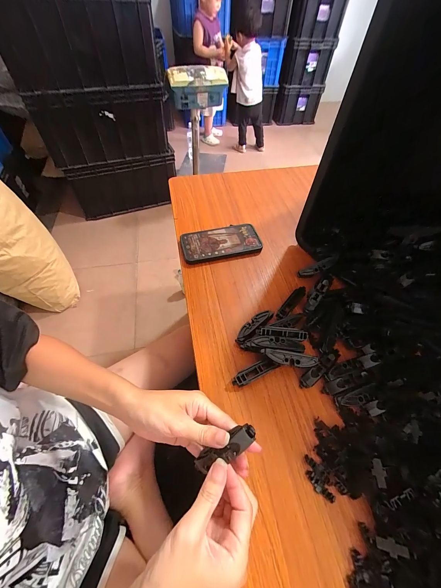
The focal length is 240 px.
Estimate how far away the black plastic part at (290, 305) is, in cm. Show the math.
Edges: (304, 286), (277, 319)
Actual size across the view ≈ 7.2 cm
Size in pixels = √((304 − 277)² + (319 − 286)²) = 43 px
Distance from the camera = focal length × actual size / size in pixels = 240 × 7.2 / 43 = 40.2 cm
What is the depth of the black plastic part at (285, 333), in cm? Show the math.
Edges: (258, 330), (308, 337)
Actual size across the view ≈ 7.5 cm
Size in pixels = √((308 − 258)² + (337 − 330)²) = 50 px
Distance from the camera = focal length × actual size / size in pixels = 240 × 7.5 / 50 = 36.0 cm
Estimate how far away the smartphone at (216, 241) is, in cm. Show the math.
Edges: (181, 250), (259, 236)
Actual size across the view ≈ 16.1 cm
Size in pixels = √((259 − 181)² + (250 − 236)²) = 79 px
Distance from the camera = focal length × actual size / size in pixels = 240 × 16.1 / 79 = 48.9 cm
